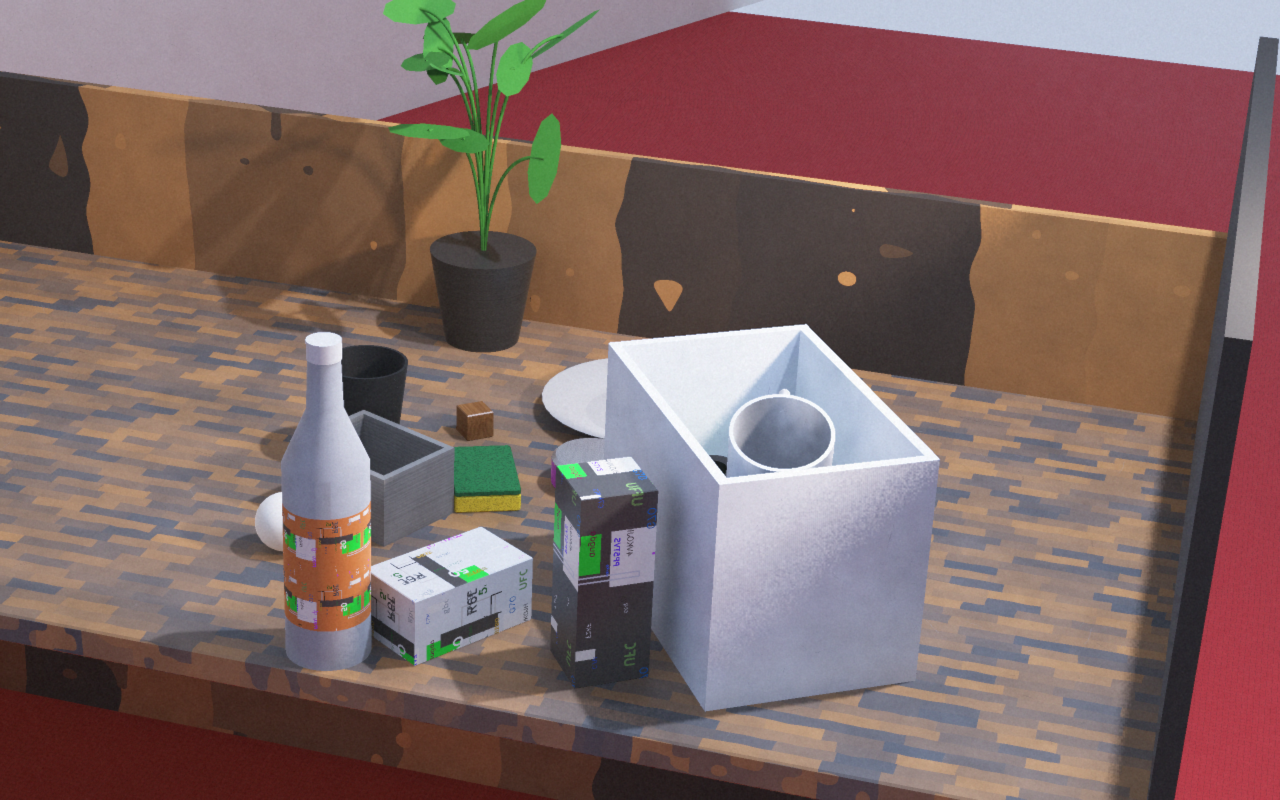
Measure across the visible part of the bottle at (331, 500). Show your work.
Real size ≈ 7.5 cm
Endpoints: (282, 502), (370, 500)
Size in pixels = √((370 - 282)² + (502 - 500)²) = 88 px
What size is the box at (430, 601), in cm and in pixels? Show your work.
Real size ≈ 15.4 cm
Endpoints: (371, 623), (532, 565)
Size in pixels = √((532 - 371)² + (623 - 565)²) = 171 px
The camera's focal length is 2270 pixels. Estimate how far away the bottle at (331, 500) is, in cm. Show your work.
Distance from the camera = focal length × real size / size in pixels = 2270 × 7.5 / 88 = 193.5 cm
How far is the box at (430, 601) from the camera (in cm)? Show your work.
Distance from the camera = focal length × real size / size in pixels = 2270 × 15.4 / 171 = 204.4 cm
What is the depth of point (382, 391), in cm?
231.7
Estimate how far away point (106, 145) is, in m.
2.80
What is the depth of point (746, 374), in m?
2.18
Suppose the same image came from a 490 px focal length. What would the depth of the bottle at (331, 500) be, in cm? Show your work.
Distance from the camera = focal length × real size / size in pixels = 490 × 7.5 / 88 = 41.8 cm
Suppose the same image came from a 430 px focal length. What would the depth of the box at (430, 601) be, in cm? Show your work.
Distance from the camera = focal length × real size / size in pixels = 430 × 15.4 / 171 = 38.7 cm
